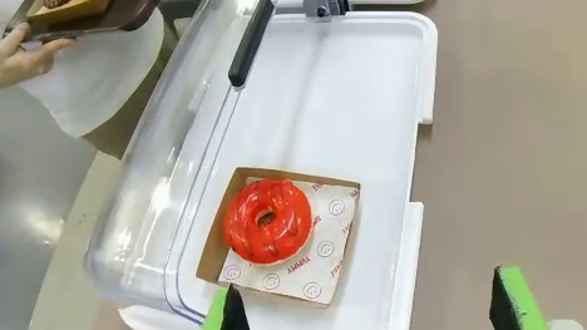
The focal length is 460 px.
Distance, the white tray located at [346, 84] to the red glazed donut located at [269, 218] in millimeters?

approximately 201mm

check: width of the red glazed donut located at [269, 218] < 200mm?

yes

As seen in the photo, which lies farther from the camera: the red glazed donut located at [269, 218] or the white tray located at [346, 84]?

the white tray

